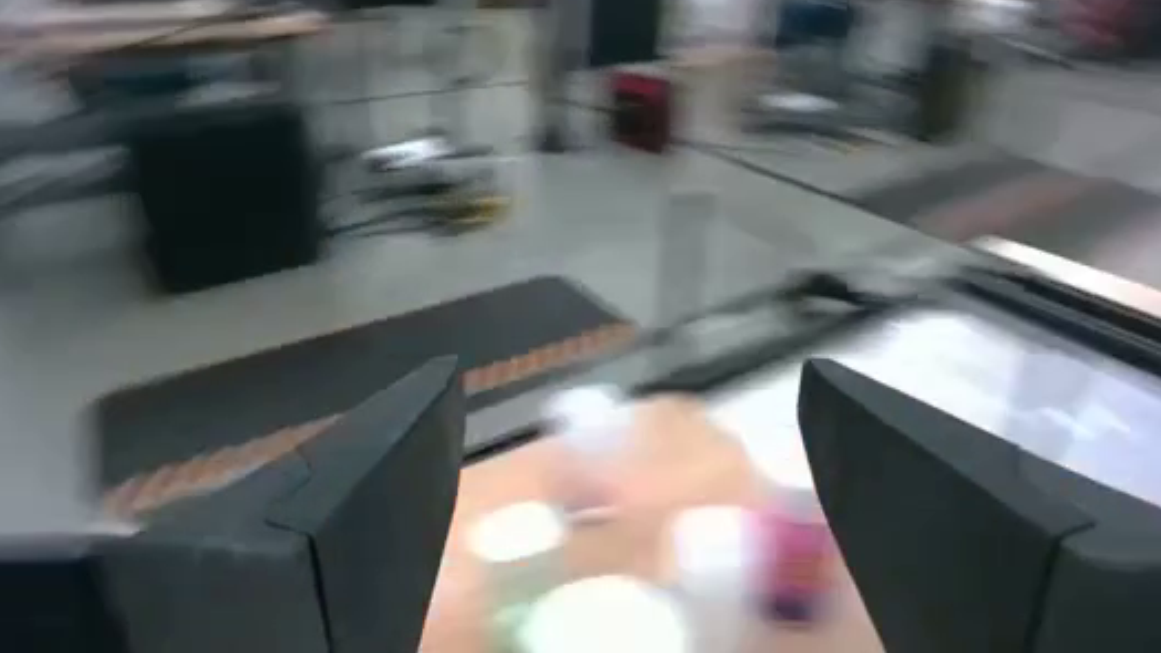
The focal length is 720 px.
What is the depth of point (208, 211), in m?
2.375
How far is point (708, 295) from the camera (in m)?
2.430
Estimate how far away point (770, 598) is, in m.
0.313
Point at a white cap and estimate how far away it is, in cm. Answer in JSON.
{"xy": [604, 614], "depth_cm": 23.1}
